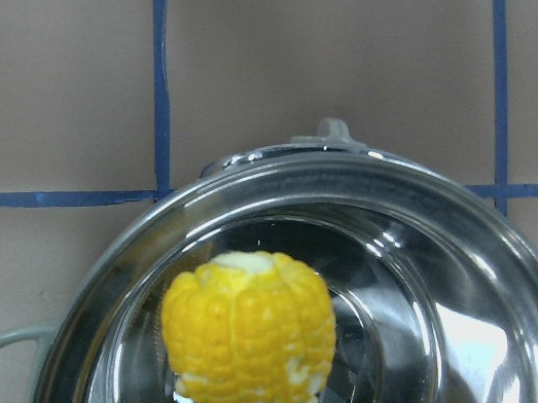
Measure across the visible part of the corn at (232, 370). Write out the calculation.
Real span: about 4.5 cm
Edge pixels: (173, 370), (329, 370)
Span in pixels = 329 - 173 = 156 px
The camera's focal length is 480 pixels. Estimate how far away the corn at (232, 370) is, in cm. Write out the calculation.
Distance from the camera = focal length * real span / span in pixels = 480 * 4.5 / 156 = 13.8 cm
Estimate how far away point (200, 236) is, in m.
0.187
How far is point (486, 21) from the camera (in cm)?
32.3
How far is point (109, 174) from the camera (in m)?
0.305
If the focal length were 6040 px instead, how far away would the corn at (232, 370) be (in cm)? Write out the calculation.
Distance from the camera = focal length * real span / span in pixels = 6040 * 4.5 / 156 = 174.2 cm
